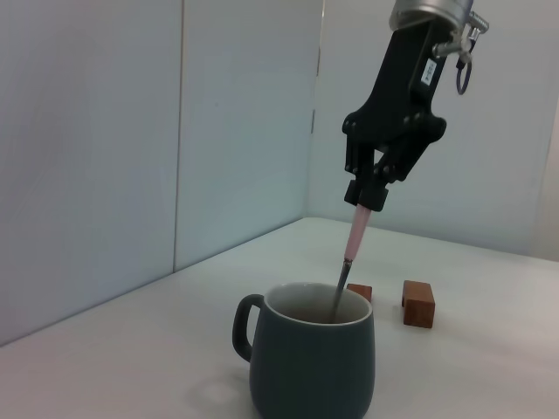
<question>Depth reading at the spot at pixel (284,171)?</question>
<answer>905 mm</answer>
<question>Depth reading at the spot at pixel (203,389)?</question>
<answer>425 mm</answer>
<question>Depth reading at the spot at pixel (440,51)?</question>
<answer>422 mm</answer>
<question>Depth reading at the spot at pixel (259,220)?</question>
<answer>854 mm</answer>
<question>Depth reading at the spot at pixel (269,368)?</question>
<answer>367 mm</answer>
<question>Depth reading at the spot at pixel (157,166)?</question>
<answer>607 mm</answer>
